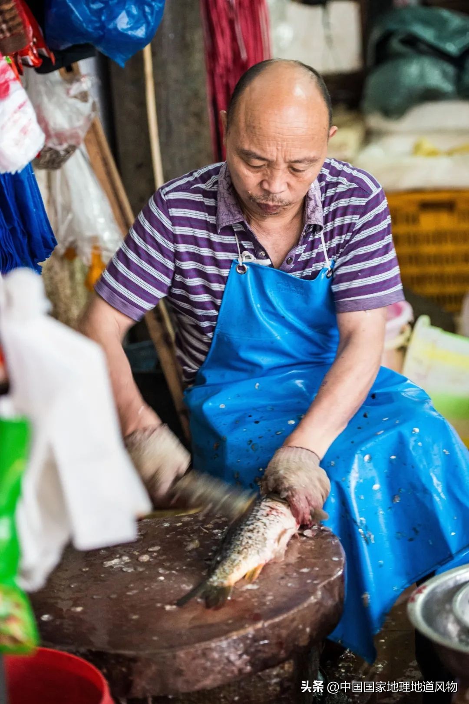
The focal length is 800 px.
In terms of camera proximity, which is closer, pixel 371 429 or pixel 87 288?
pixel 371 429

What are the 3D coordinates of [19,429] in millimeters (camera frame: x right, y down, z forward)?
(-301, 109, 1122)

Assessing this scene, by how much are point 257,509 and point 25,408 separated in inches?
38.1

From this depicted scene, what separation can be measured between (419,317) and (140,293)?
2358 mm

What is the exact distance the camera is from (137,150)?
4.56m

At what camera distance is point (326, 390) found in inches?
99.0

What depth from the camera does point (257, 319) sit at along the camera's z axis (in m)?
2.69

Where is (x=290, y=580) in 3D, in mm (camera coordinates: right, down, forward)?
(127, 520, 1823)

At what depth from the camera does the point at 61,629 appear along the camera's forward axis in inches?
67.5

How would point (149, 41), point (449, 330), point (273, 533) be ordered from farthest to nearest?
point (449, 330) → point (149, 41) → point (273, 533)

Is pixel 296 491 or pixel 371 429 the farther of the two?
pixel 371 429

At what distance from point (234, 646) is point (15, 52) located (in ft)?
6.50

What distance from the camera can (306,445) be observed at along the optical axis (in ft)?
7.68

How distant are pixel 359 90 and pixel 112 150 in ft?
9.55

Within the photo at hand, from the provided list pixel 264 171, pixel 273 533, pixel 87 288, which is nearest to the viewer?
pixel 273 533

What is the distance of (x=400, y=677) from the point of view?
269 cm

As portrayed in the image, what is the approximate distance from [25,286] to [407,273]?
16.5 feet

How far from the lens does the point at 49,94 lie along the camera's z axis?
3240 mm

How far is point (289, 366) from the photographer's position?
9.11 ft

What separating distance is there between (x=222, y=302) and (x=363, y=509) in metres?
0.83

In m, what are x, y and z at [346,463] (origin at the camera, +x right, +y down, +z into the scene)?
(0.33, 0.33, 2.36)

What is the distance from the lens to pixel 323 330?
2.79 meters

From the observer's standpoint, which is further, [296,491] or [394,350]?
[394,350]
